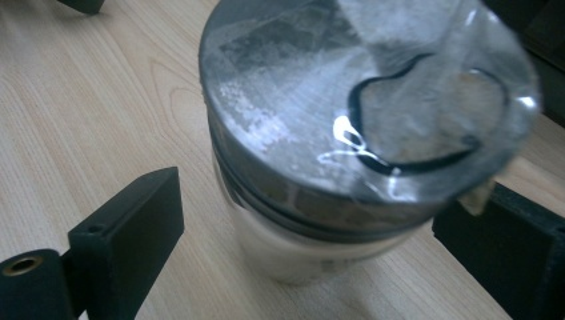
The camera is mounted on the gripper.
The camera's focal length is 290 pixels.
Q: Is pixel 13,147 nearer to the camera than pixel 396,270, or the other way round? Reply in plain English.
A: Pixel 396,270 is the nearer one.
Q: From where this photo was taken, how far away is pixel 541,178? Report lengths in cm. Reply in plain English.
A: Close to 15.1 cm.
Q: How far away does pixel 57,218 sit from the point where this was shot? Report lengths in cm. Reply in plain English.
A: Approximately 13.1 cm.
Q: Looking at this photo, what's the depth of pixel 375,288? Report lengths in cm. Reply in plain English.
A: About 12.2 cm from the camera.
